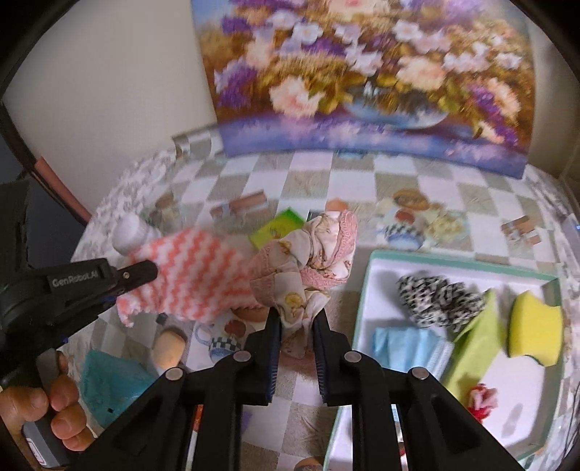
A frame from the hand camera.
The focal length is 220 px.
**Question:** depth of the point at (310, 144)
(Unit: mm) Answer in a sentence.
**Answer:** The z-distance from the camera to the point at (310, 144) is 342 mm.

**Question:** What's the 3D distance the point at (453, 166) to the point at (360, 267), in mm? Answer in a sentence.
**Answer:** The Euclidean distance from the point at (453, 166) to the point at (360, 267) measures 255 mm.

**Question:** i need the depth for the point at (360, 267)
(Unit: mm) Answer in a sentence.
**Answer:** The z-distance from the camera to the point at (360, 267) is 238 mm.

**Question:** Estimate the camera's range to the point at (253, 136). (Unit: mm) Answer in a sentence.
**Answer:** The distance from the camera to the point at (253, 136) is 352 mm.

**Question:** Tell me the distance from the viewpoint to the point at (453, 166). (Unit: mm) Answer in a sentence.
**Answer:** In camera coordinates, the point at (453, 166) has a depth of 279 mm.

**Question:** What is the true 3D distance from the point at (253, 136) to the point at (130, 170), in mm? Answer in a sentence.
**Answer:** The point at (253, 136) and the point at (130, 170) are 489 mm apart.

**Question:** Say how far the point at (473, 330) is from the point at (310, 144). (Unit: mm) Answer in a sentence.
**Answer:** distance from the point at (473, 330) to the point at (310, 144) is roughly 352 mm

